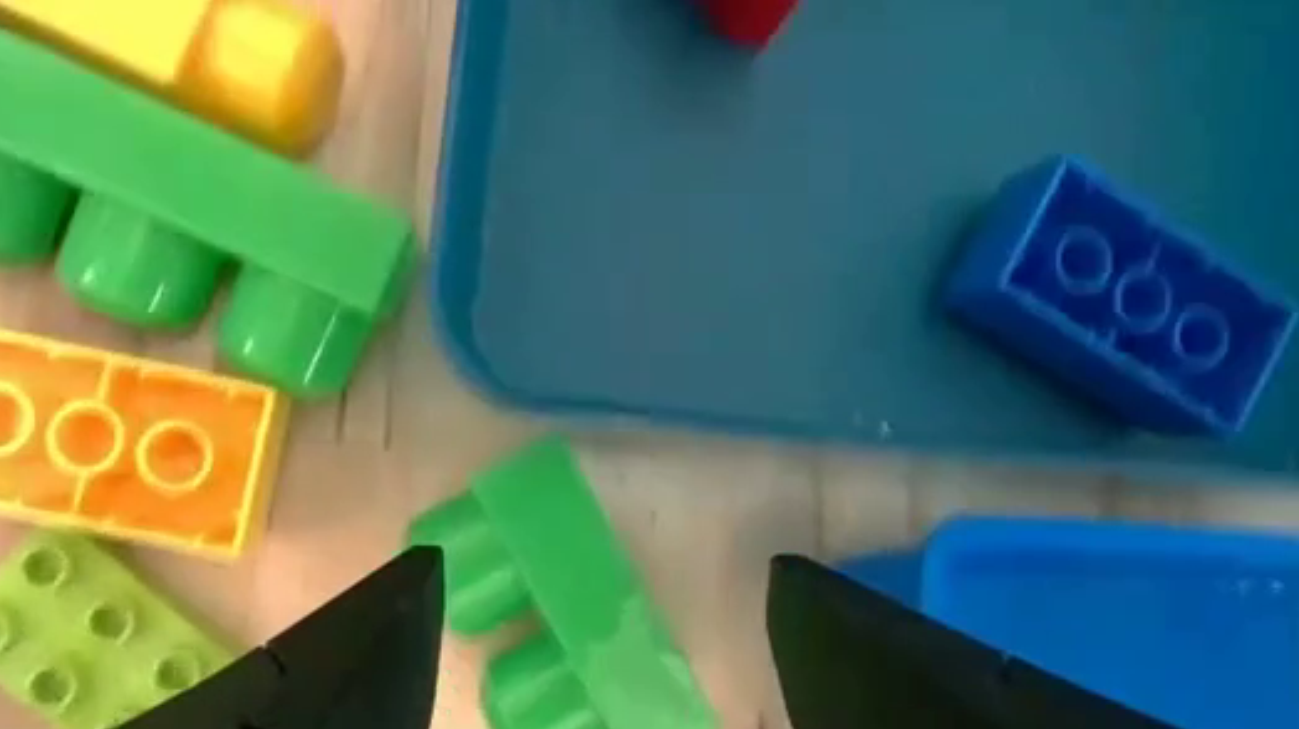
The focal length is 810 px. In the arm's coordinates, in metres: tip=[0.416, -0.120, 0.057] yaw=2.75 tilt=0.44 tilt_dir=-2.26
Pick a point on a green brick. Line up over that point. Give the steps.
Green brick: at (568, 603)
Where the gripper would land: (556, 559)
Offset right in the image: about 0.003 m
Offset up in the image: about -0.009 m
Image right, in the arm's axes = (cos(yaw), sin(yaw)) = (cos(2.75), sin(2.75)) = (-0.924, 0.382)
Image up, in the arm's axes = (-sin(yaw), cos(yaw)) = (-0.382, -0.924)
Move = offset right * image right + offset up * image up = 0.003 * (-0.924, 0.382) + (-0.009) * (-0.382, -0.924) = (0.001, 0.009) m
Goal = tip + move = (0.416, -0.120) + (0.001, 0.009) = (0.417, -0.111) m
Distance to move = sqrt(0.001^2 + 0.009^2) = 0.009 m
Lined up before moving (within 0.02 m)? 0.009 < 0.02, so yes
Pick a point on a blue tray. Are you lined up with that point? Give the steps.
Blue tray: at (826, 269)
Where the gripper would land: (556, 559)
Offset right in the image: about 0.068 m
Offset up in the image: about 0.064 m
Image right, in the arm's axes = (cos(yaw), sin(yaw)) = (cos(2.75), sin(2.75)) = (-0.924, 0.382)
Image up, in the arm's axes = (-sin(yaw), cos(yaw)) = (-0.382, -0.924)
Move = offset right * image right + offset up * image up = 0.068 * (-0.924, 0.382) + 0.064 * (-0.382, -0.924) = (-0.087, -0.033) m
Goal = tip + move = (0.416, -0.120) + (-0.087, -0.033) = (0.329, -0.153) m
Distance to move = sqrt((-0.087)^2 + (-0.033)^2) = 0.093 m
Lined up (within 0.02 m)? 0.093 >= 0.02, so no
